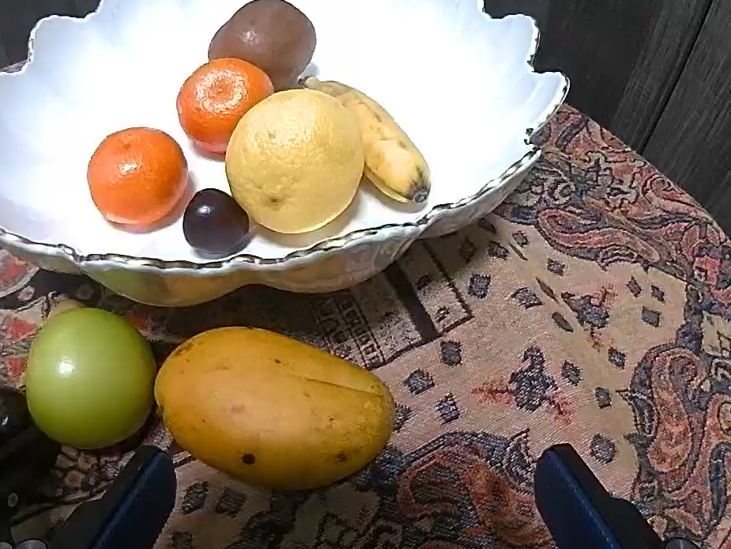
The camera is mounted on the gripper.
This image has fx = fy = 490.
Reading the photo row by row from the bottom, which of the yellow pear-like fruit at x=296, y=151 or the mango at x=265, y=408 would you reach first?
the mango
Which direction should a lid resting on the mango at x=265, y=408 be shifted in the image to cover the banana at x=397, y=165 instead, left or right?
right
